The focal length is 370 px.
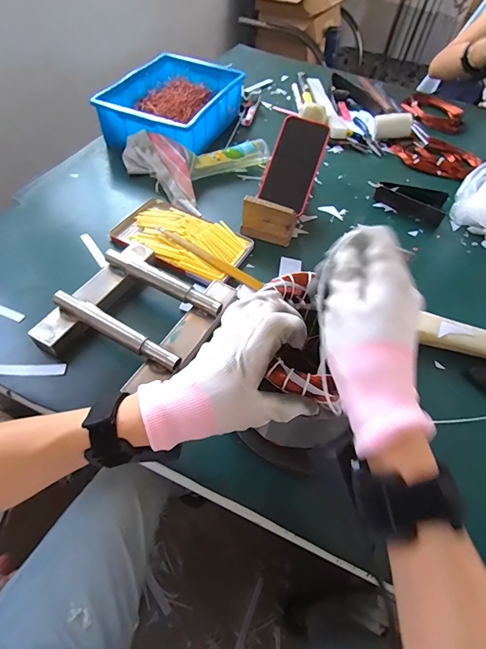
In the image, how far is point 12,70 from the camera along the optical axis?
3.366ft

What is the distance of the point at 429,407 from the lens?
443mm

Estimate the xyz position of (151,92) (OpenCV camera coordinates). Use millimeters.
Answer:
(-188, -475, 753)

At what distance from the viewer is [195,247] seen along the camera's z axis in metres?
0.559

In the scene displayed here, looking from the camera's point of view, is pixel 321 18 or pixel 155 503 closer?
pixel 155 503

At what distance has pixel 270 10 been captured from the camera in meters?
1.498

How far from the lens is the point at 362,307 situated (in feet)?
0.757

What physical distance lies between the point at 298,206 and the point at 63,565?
1.994 feet

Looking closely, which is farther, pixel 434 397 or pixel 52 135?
pixel 52 135

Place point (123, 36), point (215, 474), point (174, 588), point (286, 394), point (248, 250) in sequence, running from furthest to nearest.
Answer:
1. point (123, 36)
2. point (174, 588)
3. point (248, 250)
4. point (215, 474)
5. point (286, 394)

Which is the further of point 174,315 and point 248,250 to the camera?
point 248,250

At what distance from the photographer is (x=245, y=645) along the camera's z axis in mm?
845

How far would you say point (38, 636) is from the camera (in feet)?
1.391

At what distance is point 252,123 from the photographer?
32.50 inches

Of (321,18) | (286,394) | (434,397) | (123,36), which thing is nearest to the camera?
(286,394)

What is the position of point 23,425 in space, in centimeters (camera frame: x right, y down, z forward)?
(-17.6, 8.1, 29.3)

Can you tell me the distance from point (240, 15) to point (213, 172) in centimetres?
128.9

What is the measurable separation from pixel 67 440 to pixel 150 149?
1.799 feet

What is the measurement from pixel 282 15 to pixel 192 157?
4.364 ft

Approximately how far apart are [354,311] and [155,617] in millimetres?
979

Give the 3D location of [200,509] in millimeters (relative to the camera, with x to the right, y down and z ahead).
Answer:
(-115, 502, 998)

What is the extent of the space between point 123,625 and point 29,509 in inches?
9.83

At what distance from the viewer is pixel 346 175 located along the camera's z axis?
2.404 feet
